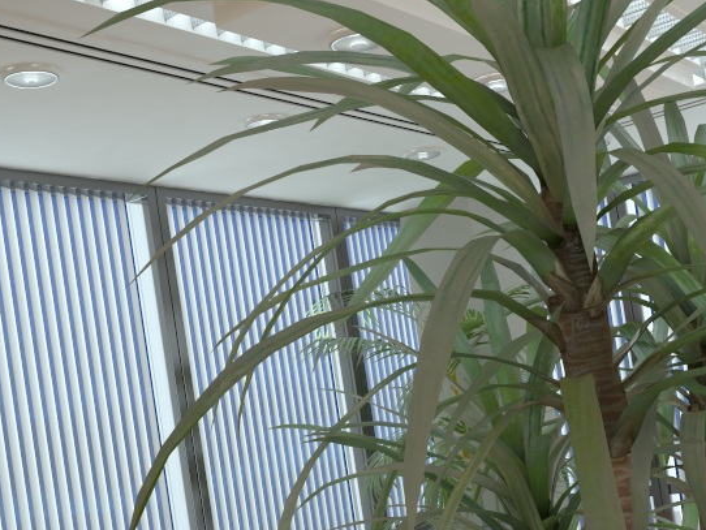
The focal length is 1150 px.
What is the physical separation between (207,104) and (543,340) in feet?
15.0

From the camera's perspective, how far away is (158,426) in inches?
259

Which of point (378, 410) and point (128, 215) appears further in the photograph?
point (378, 410)

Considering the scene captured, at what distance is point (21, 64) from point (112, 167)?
1.66 m

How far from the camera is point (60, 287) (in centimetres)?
623

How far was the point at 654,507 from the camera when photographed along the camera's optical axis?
808 cm

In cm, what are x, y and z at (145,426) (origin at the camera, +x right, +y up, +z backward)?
(-115, -90, -647)

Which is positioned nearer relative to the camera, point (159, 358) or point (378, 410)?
point (159, 358)

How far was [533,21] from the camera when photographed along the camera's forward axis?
919mm

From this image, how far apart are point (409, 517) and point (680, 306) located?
553 millimetres

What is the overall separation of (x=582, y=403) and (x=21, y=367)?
5.48 metres

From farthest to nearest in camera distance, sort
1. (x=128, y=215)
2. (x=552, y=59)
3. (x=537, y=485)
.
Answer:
(x=128, y=215) > (x=537, y=485) > (x=552, y=59)

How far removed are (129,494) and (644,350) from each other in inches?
215

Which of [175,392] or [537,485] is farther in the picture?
[175,392]

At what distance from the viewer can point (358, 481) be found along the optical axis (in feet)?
25.5

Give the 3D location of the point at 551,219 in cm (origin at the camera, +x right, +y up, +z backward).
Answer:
(16, 4, -94)

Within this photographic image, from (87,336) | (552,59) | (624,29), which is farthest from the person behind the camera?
(87,336)

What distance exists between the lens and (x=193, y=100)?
5.31 metres

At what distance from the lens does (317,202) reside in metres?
7.81

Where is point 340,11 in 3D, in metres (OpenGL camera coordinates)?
(-0.01, 0.18, -0.87)

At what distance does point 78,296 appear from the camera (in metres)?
6.36

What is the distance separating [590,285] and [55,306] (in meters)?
5.58

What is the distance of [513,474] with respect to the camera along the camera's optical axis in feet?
3.37
